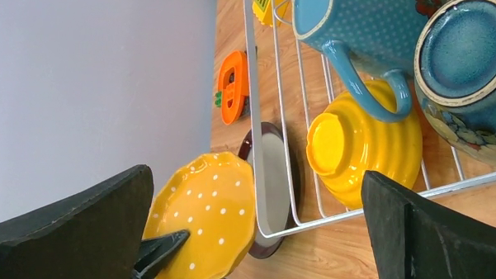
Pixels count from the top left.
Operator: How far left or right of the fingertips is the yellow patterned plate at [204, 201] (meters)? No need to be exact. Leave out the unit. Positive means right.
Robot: -0.09
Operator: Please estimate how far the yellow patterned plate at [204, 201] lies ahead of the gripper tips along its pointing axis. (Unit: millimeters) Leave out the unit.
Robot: 157
